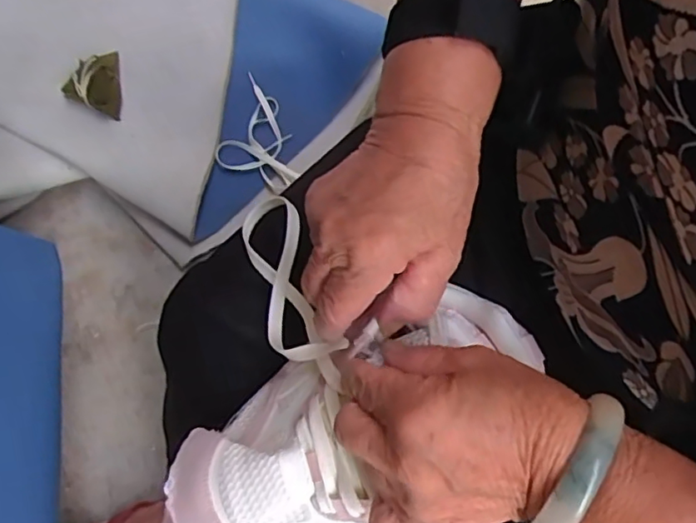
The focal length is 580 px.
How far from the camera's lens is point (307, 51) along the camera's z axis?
796mm

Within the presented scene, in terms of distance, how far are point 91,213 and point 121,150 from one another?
0.110 metres

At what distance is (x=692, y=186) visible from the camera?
0.212 metres

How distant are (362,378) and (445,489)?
0.058m

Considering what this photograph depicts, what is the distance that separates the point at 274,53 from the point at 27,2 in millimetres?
384

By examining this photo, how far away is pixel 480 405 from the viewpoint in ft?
0.742

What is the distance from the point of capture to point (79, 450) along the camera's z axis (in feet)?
2.375

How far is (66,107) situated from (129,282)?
0.248m

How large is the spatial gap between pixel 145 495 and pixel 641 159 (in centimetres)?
70.6

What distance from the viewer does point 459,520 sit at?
0.238 m

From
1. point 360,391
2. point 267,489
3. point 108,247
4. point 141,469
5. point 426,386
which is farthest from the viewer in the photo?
point 108,247

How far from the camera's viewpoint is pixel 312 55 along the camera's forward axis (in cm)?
79.6

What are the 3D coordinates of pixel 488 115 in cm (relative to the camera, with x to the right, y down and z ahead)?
(6.6, -6.9, 27.1)

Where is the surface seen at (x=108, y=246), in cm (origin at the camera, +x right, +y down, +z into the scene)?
(-33.5, -2.2, 80.6)

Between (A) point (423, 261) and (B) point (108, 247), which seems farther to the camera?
(B) point (108, 247)

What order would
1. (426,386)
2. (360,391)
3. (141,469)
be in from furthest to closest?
(141,469) > (360,391) > (426,386)

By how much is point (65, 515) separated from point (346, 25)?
73.4 cm

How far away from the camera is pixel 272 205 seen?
15.15 inches

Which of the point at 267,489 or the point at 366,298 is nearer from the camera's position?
the point at 366,298

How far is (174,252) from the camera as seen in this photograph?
0.788 metres

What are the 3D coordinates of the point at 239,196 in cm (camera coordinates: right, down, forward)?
(-14.8, -8.8, 78.6)

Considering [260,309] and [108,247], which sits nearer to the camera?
[260,309]

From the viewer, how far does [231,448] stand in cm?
30.6
